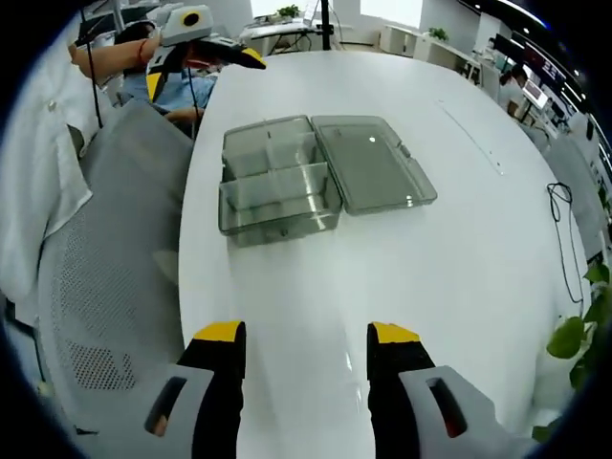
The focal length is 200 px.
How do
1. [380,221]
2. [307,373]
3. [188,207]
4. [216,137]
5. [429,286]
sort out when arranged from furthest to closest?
[216,137], [188,207], [380,221], [429,286], [307,373]

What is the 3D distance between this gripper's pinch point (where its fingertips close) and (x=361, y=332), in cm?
7.2

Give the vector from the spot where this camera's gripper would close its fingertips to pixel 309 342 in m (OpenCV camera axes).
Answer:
(-0.001, 0.038, 0.042)

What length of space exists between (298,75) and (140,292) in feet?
1.879

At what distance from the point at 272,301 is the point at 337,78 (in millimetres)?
517

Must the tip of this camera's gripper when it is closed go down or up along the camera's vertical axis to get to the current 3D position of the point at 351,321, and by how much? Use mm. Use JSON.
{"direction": "down", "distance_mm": 21}

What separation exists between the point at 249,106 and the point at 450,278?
451 mm

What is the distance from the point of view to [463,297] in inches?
6.78

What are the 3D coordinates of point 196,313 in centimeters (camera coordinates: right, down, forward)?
(-11.7, 8.4, 18.0)

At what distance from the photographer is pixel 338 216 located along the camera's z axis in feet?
0.614

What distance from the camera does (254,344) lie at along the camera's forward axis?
0.167 m

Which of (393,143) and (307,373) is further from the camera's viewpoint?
(393,143)

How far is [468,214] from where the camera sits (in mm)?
217

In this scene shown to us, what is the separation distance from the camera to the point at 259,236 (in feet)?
0.622

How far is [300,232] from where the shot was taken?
205 mm

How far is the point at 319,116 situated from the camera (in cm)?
24.7

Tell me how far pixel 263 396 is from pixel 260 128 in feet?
1.027

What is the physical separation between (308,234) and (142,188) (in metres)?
0.244

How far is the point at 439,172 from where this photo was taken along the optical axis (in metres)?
0.250

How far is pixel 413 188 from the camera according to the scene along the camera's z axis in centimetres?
21.0

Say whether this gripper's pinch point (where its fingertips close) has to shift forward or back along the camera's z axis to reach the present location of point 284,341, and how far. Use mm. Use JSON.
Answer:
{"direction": "forward", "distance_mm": 43}

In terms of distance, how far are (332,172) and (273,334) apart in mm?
167

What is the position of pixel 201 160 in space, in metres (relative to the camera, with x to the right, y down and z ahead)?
(-0.169, -0.119, 0.279)

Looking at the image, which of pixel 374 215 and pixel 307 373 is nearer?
pixel 307 373

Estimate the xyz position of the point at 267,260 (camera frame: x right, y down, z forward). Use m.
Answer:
(-0.040, 0.027, 0.204)

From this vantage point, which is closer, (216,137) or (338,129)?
(338,129)

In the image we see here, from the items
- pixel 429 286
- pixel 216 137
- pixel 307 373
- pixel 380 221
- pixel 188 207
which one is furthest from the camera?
pixel 216 137
